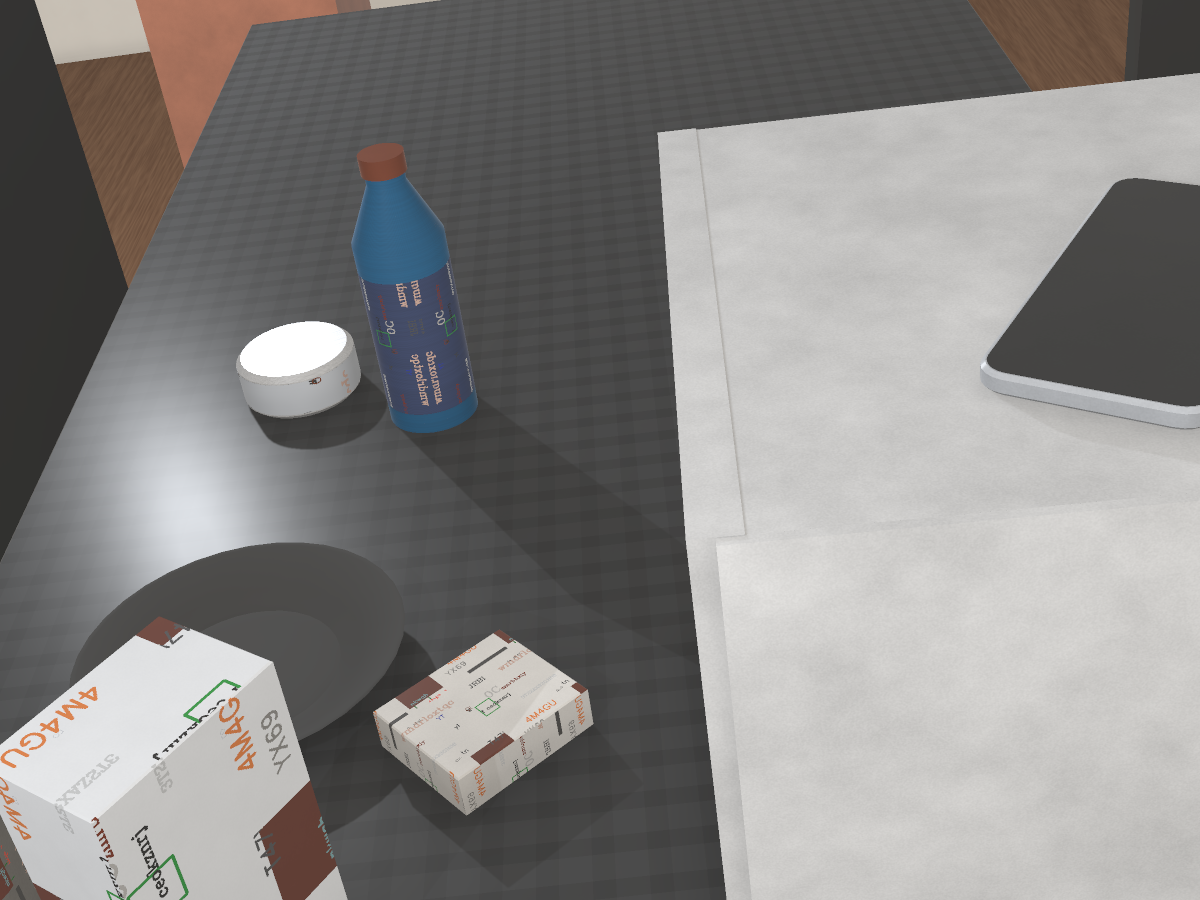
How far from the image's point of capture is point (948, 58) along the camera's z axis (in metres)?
1.528

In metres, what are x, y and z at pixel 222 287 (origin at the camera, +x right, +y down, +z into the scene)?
(-0.313, -0.135, 1.304)

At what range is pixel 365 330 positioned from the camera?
121.2 centimetres

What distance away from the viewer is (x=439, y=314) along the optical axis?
3.399ft

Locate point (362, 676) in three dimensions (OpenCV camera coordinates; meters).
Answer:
(-0.129, 0.123, 0.853)

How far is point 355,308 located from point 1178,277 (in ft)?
2.669

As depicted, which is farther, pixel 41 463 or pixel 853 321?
pixel 41 463

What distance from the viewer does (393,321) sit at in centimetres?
103.1

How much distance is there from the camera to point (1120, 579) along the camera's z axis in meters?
0.460

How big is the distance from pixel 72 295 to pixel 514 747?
1.289m

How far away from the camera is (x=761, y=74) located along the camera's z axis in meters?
1.553

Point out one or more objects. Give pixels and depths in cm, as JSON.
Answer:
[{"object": "bottle", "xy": [411, 298], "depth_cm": 102.1}]

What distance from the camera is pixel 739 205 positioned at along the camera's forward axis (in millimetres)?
637

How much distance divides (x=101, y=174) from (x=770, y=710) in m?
2.999

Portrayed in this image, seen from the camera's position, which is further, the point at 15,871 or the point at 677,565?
the point at 677,565

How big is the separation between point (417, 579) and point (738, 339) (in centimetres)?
44.1

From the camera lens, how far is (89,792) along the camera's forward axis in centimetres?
55.6

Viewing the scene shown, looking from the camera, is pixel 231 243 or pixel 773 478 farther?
pixel 231 243
